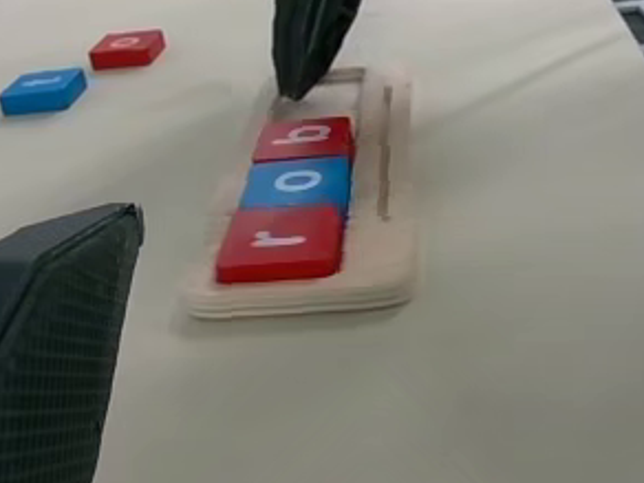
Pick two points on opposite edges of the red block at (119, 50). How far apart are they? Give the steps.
True size ≈ 3.7 cm
Edge pixels: (88, 55), (163, 45)
Size in pixels = √((163 - 88)² + (55 - 45)²) = 76 px
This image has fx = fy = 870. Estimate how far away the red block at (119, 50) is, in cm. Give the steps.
Distance from the camera = focal length × true size / size in pixels = 870 × 3.7 / 76 = 42.4 cm
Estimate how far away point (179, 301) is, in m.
0.243
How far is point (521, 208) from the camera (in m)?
0.268
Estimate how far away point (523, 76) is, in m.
0.354
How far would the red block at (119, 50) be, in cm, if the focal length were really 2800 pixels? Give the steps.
Distance from the camera = focal length × true size / size in pixels = 2800 × 3.7 / 76 = 136.3 cm
